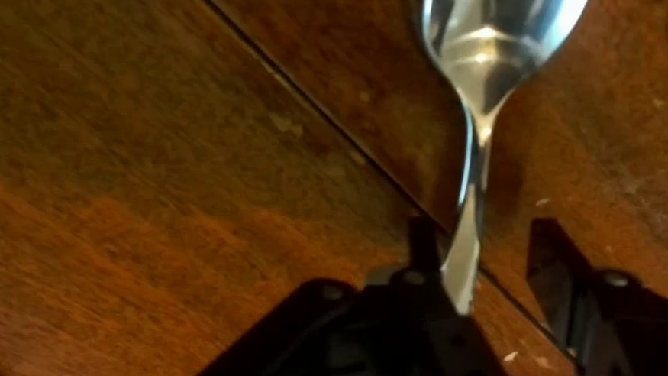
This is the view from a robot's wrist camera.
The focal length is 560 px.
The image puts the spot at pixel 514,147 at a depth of sixteen centimetres.
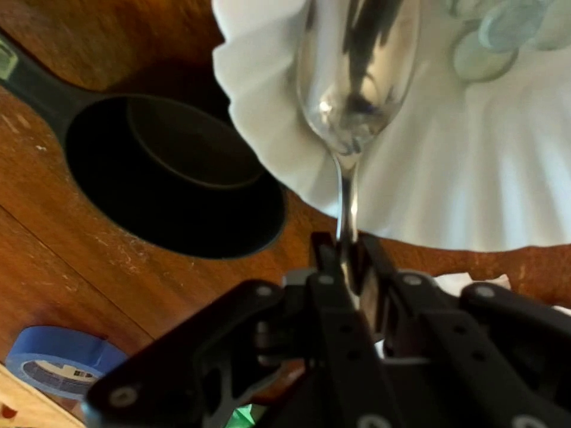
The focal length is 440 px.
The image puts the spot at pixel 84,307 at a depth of thirty-four centimetres.
